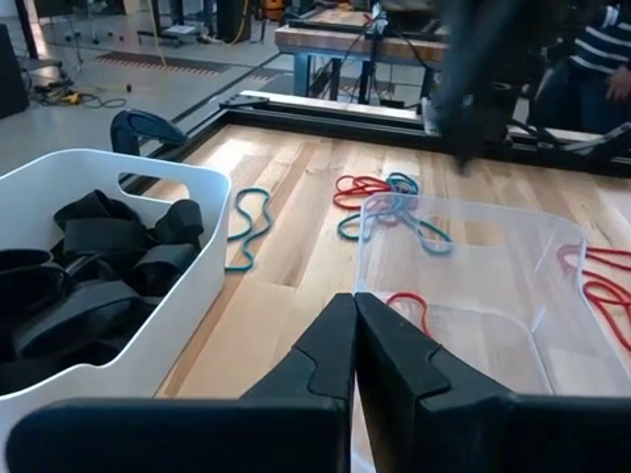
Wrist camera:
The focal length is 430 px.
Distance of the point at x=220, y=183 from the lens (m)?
0.290

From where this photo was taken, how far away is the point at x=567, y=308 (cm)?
32.1

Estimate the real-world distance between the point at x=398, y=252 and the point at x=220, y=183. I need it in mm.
165

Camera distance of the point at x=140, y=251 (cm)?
25.9

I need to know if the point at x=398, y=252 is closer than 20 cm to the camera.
No

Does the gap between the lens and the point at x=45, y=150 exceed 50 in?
Yes

